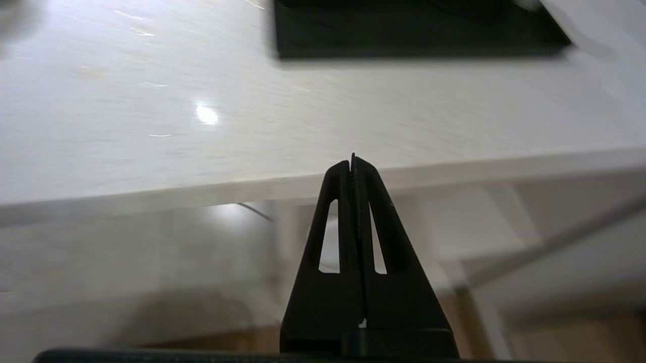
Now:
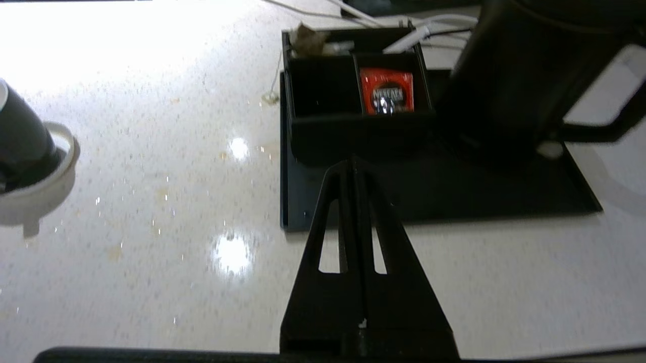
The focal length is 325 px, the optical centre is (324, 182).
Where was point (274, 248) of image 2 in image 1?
[264, 71]
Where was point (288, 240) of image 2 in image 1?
[278, 65]
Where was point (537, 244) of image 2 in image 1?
[516, 74]
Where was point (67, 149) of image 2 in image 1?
out of view
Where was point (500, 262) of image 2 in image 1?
[484, 86]
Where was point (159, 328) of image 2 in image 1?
[148, 132]
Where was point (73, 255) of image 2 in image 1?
[45, 75]
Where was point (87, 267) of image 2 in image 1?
[62, 84]
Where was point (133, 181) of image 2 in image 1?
[107, 16]
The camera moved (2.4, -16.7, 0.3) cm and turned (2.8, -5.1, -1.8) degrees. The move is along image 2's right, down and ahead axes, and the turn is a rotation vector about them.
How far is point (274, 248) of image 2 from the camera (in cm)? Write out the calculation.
In image 1: (264, 71)
Lens distortion: small
With the camera's turn undone = (264, 71) rotated by (-2.8, 5.1, 1.8) degrees = (297, 88)
Disparity in y = 88 - 248 = -160 px
Pixels from centre = 88 - 182 = -94 px
Depth = (focal length × move down - pixels from centre × move ahead) / disparity = (325 × (-16.7) - (-94) × 0.3) / (-160) = (-5427.5 - (-28.2)) / (-160) = -5399.3 / (-160) = 33.7 cm
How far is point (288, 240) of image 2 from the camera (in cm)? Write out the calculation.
In image 1: (278, 65)
Lens distortion: small
With the camera's turn undone = (278, 65) rotated by (-2.8, 5.1, 1.8) degrees = (311, 83)
Disparity in y = 83 - 240 = -157 px
Pixels from centre = 83 - 182 = -99 px
Depth = (focal length × move down - pixels from centre × move ahead) / disparity = (325 × (-16.7) - (-99) × 0.3) / (-157) = (-5427.5 - (-29.7)) / (-157) = -5397.8 / (-157) = 34.4 cm
